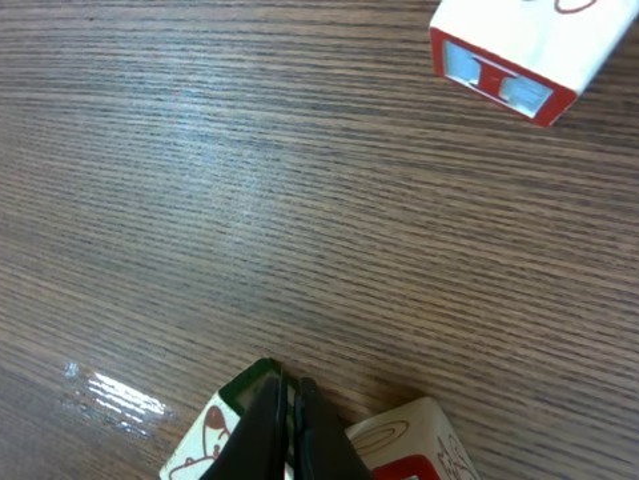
Is the gap between the camera and point 368,64 smaller than 20 cm? Write 1 for yes and 0 for no.

1

I'd like the distance from the camera to the red-edged block at 414,447. (Unit: cm)

9.1

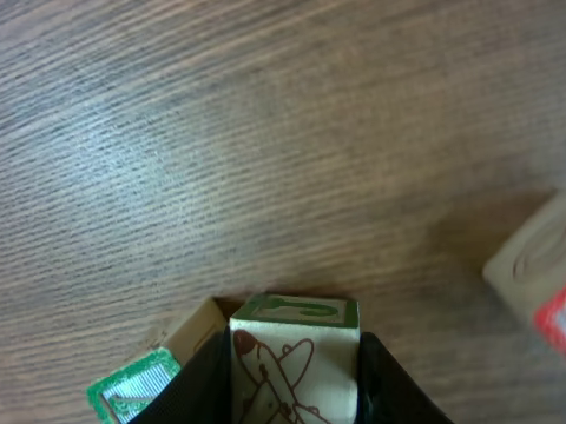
Is the gap between the camera and the wooden block at 296,346 smaller than 5 cm? Write 1 for yes and 0 for no.

0

I'd like the distance from the camera to point 508,322. (Unit: cm)

10.4

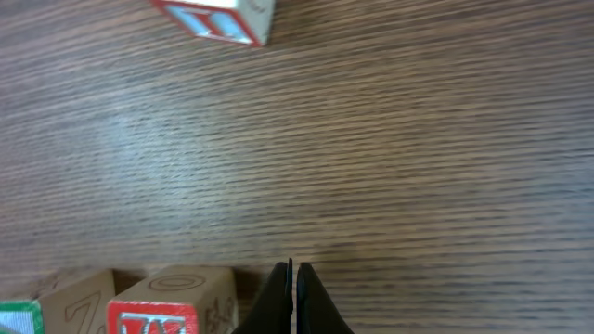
Is the gap between the camera and the red-faced block at 172,301 smaller than 6 cm? Write 1 for yes and 0 for no.

0

I'd like the distance from the camera to the lone block at 218,19. (Unit: cm)

9.1

